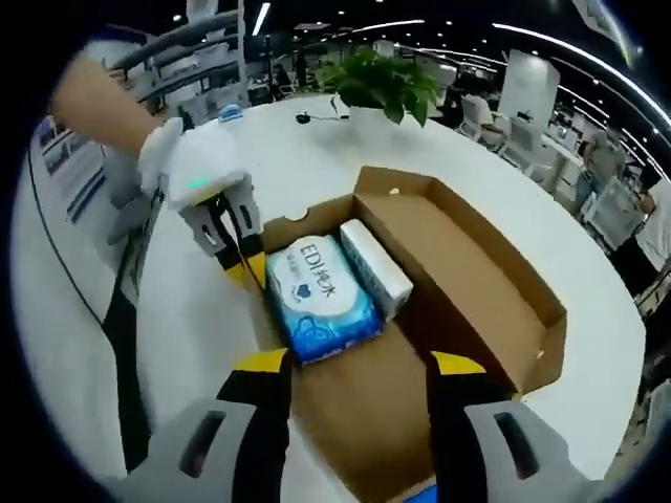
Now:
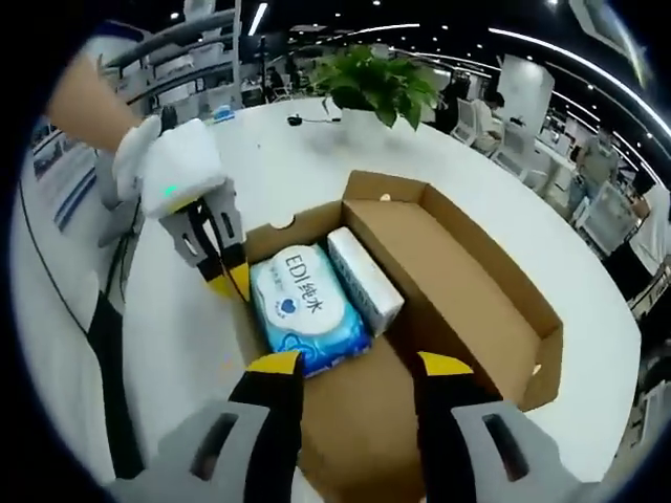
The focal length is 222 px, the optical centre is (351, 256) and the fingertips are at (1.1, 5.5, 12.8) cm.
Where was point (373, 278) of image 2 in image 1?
[384, 265]
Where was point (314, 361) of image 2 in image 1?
[327, 342]
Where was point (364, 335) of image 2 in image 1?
[376, 318]
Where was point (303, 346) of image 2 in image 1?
[318, 328]
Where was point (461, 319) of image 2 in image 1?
[469, 303]
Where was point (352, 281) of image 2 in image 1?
[364, 268]
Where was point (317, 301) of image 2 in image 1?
[331, 286]
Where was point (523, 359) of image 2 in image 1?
[528, 344]
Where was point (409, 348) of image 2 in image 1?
[419, 331]
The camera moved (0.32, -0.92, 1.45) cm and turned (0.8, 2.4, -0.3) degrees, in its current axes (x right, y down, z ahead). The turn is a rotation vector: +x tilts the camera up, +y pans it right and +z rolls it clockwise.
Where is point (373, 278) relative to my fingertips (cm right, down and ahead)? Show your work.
In image 1: (384, 265)
Lens distortion: small
With the camera's turn undone = (384, 265) rotated by (-0.8, -2.4, 0.3) degrees = (375, 268)
Disparity in y = 268 - 278 = -10 px
Pixels from centre = 268 - 256 = 12 px
Depth = (focal length * move down - pixels from centre * move ahead) / disparity = (222 * (-0.92) - 12 * 1.45) / (-10) = (-204.24 - 17.4) / (-10) = -221.64 / (-10) = 22.2 cm
Right of the camera = (x - centre x) * depth / focal length = (373 - 351) * 22.2 / 222 = 2.2 cm
Down from the camera = (y - centre y) * depth / focal length = (278 - 256) * 22.2 / 222 = 2.2 cm
Offset = (right, down, depth) - fingertips = (2.2, 2.2, 22.2) - (1.1, 5.5, 12.8) = (1.1, -3.3, 9.4) cm
Would the fingertips close on that exact spot? no
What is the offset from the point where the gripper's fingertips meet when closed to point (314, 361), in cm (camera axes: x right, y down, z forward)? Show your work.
In image 1: (327, 342)
Lens distortion: too large to triangulate
Depth ~ 18.0 cm
Right of the camera ~ -3.3 cm
Down from the camera ~ 9.4 cm
Offset = (right, down, depth) - fingertips = (-3.3, 9.4, 18.0) - (1.1, 5.5, 12.8) = (-4.4, 3.9, 5.2) cm
Would the fingertips close on that exact spot? no
